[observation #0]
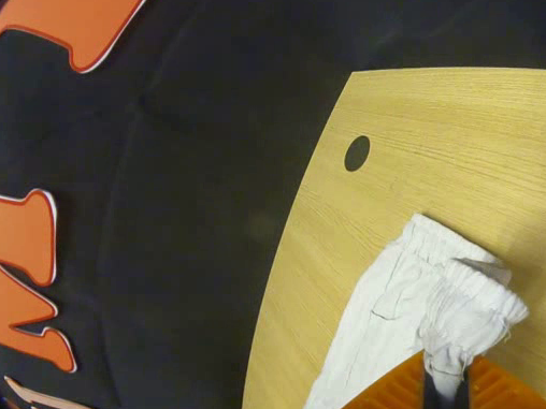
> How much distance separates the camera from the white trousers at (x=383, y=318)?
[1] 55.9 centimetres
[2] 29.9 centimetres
[2]
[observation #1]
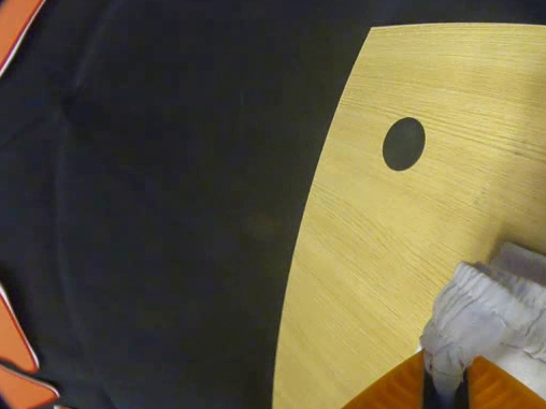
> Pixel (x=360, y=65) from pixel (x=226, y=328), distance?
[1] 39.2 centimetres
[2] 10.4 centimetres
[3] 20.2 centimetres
[1]
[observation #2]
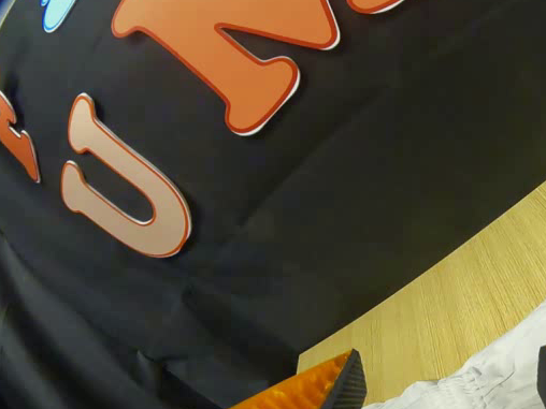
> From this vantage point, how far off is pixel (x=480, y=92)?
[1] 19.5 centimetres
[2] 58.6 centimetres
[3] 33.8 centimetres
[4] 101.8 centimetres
[3]
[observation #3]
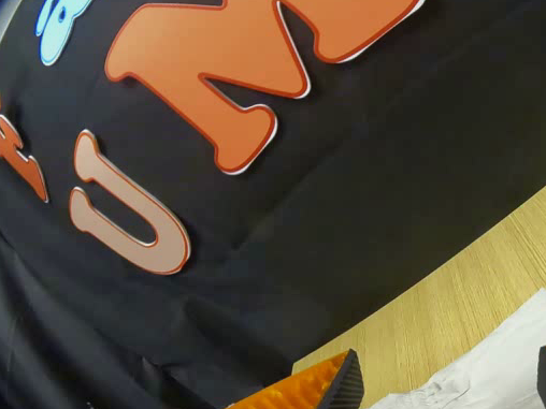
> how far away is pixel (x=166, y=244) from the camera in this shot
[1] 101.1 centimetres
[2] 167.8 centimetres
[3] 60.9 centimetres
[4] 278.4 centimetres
[3]
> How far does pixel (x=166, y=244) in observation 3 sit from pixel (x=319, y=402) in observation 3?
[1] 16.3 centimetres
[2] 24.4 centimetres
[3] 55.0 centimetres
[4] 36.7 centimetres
[3]
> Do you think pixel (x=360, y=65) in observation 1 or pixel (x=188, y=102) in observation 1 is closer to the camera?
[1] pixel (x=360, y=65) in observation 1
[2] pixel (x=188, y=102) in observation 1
[2]
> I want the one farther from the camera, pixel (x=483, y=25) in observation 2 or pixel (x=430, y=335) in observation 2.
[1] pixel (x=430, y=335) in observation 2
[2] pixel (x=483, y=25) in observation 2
[1]
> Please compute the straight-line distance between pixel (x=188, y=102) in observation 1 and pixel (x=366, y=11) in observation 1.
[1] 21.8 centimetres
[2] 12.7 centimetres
[1]
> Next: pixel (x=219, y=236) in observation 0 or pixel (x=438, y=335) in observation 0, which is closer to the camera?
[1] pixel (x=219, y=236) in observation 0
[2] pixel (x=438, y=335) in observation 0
[2]
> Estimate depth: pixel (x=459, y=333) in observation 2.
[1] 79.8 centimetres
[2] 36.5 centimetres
[2]
